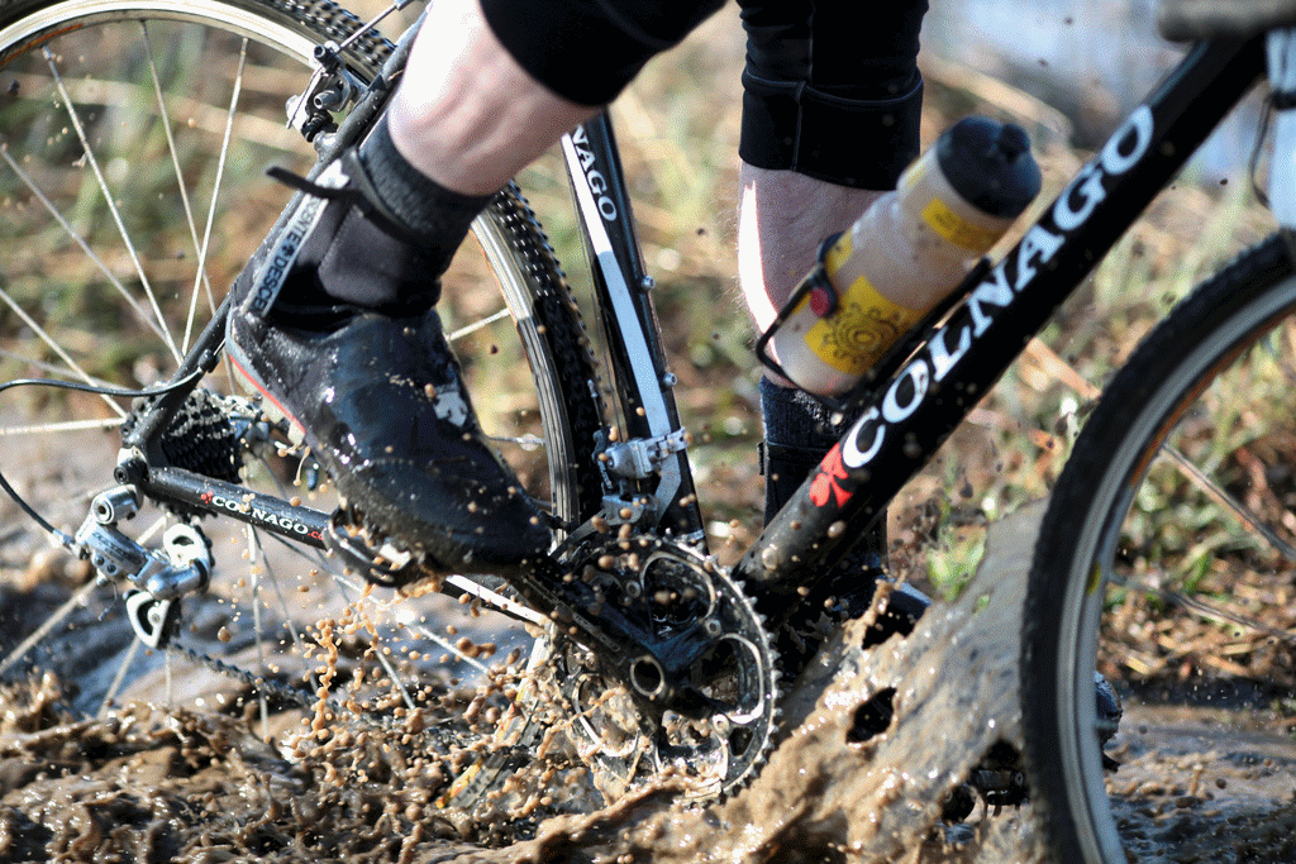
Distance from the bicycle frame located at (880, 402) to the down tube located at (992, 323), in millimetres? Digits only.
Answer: 105
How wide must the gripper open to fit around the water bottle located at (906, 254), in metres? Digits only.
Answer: 0.079
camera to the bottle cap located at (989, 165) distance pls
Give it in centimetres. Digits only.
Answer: 113.4
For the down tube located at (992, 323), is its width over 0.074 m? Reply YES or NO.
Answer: NO
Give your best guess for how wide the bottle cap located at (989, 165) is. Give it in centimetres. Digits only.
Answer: 7.2
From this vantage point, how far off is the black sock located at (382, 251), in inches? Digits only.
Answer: 47.2
